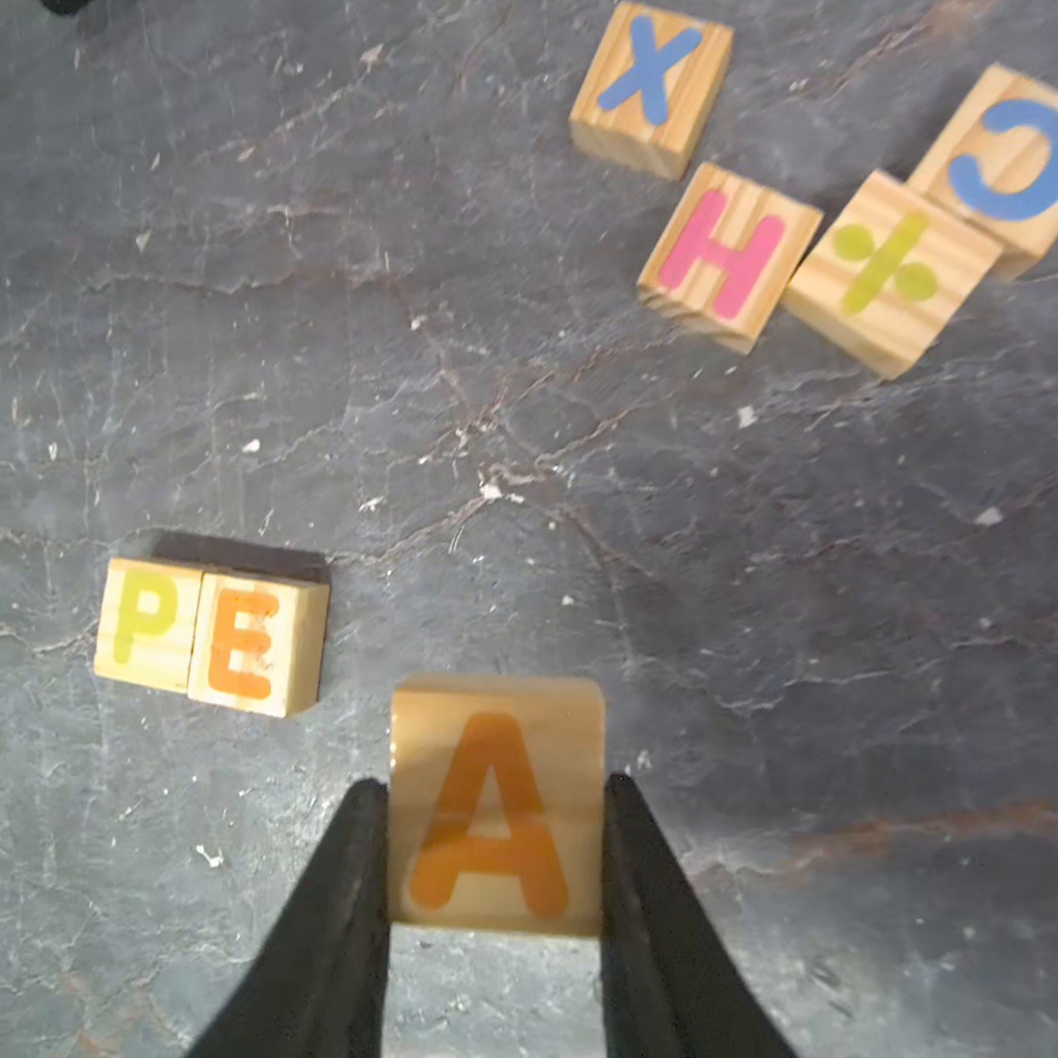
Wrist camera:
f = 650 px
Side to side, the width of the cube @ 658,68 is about 3.1cm.
